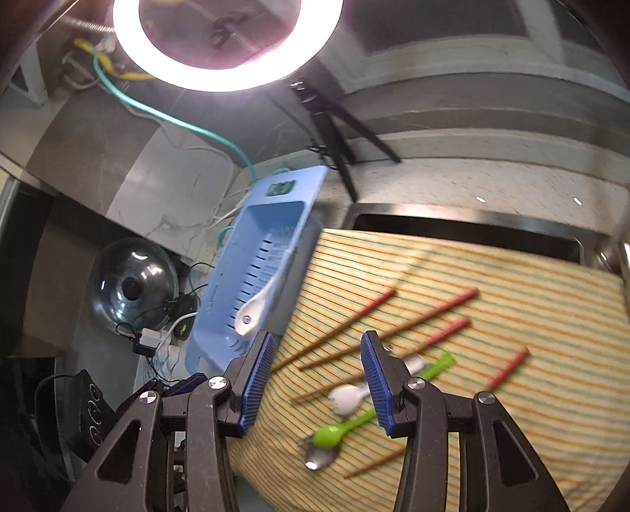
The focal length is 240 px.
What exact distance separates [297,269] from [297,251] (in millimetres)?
27

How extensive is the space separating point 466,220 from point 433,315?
0.138 metres

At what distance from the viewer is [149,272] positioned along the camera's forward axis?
617 mm

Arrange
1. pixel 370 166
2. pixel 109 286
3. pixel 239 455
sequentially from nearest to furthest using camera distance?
pixel 239 455
pixel 370 166
pixel 109 286

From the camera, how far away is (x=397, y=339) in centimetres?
23.2

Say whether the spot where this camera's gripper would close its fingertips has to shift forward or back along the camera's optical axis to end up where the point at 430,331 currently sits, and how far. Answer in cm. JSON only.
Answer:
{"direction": "forward", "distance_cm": 8.4}

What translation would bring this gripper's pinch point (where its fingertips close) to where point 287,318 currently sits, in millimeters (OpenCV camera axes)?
(-42, 26, 201)

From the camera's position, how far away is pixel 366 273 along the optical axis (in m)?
0.283

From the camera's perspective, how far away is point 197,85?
0.216m

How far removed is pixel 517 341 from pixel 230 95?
555 millimetres

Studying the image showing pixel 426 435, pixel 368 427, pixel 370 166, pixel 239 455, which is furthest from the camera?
pixel 370 166

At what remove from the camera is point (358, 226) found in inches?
14.34

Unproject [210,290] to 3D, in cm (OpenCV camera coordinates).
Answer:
(-19.0, 3.1, 40.4)

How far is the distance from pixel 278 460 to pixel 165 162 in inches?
25.78

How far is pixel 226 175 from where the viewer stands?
610 millimetres

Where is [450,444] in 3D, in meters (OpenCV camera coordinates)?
(0.121, 0.155, 0.156)

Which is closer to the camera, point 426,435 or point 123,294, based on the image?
point 426,435

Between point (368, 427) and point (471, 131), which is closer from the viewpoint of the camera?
point (368, 427)

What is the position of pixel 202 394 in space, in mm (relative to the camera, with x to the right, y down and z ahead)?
(-39, 41, 70)

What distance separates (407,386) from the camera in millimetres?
75

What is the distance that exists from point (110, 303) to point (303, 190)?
686mm

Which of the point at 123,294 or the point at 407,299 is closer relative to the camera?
the point at 407,299

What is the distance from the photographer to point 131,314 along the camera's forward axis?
1.898 feet

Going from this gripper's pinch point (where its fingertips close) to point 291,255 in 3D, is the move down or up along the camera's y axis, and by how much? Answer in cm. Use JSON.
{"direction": "up", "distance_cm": 6.0}

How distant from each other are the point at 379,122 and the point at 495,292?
0.292 metres

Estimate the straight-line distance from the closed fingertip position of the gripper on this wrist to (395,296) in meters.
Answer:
0.146

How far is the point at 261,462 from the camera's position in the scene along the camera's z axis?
10.26 inches
